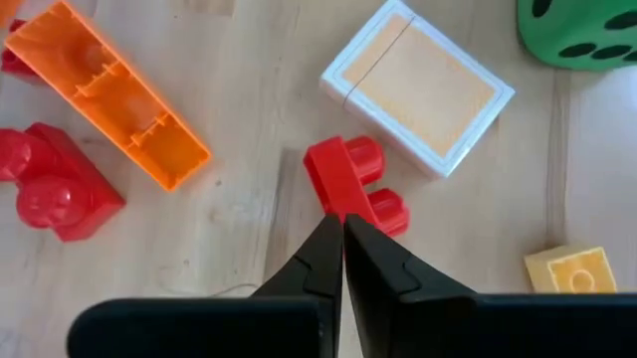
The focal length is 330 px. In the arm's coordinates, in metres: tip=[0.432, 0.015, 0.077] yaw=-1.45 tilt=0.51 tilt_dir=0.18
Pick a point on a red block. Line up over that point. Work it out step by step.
Red block: pixel (343, 164)
Spot straight below the gripper: (339, 230)
Gap right in the image ~ 0.001 m
Gap up in the image ~ 0.033 m
Image right, in the arm's axes = (cos(yaw), sin(yaw)) = (cos(-1.45), sin(-1.45)) = (0.121, -0.993)
Image up, in the arm's axes = (-sin(yaw), cos(yaw)) = (0.993, 0.121)
Move = gap right * image right + gap up * image up = 0.001 * (0.121, -0.993) + 0.033 * (0.993, 0.121) = (0.033, 0.003) m
Target = tip + move = (0.432, 0.015) + (0.033, 0.003) = (0.465, 0.018) m
Distance to move = sqrt(0.033**2 + 0.003**2) = 0.033 m
Lined up before the move (within 0.02 m)? 0.033 >= 0.02, so no
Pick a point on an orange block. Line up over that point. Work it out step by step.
Orange block: pixel (58, 44)
Spot straight below the gripper: (339, 230)
Gap right in the image ~ -0.134 m
Gap up in the image ~ 0.086 m
Image right, in the arm's axes = (cos(yaw), sin(yaw)) = (cos(-1.45), sin(-1.45)) = (0.121, -0.993)
Image up, in the arm's axes = (-sin(yaw), cos(yaw)) = (0.993, 0.121)
Move = gap right * image right + gap up * image up = -0.134 * (0.121, -0.993) + 0.086 * (0.993, 0.121) = (0.069, 0.143) m
Target = tip + move = (0.432, 0.015) + (0.069, 0.143) = (0.501, 0.158) m
Distance to move = sqrt(0.069**2 + 0.143**2) = 0.159 m
Lined up before the move (within 0.02 m)? 0.159 >= 0.02, so no
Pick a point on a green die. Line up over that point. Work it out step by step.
Green die: pixel (578, 33)
Spot straight below the gripper: (339, 230)
Gap right in the image ~ 0.122 m
Gap up in the image ~ 0.101 m
Image right, in the arm's axes = (cos(yaw), sin(yaw)) = (cos(-1.45), sin(-1.45)) = (0.121, -0.993)
Image up, in the arm's axes = (-sin(yaw), cos(yaw)) = (0.993, 0.121)
Move = gap right * image right + gap up * image up = 0.122 * (0.121, -0.993) + 0.101 * (0.993, 0.121) = (0.115, -0.109) m
Target = tip + move = (0.432, 0.015) + (0.115, -0.109) = (0.547, -0.094) m
Distance to move = sqrt(0.115**2 + (-0.109)**2) = 0.158 m
Lined up before the move (within 0.02 m)? 0.158 >= 0.02, so no
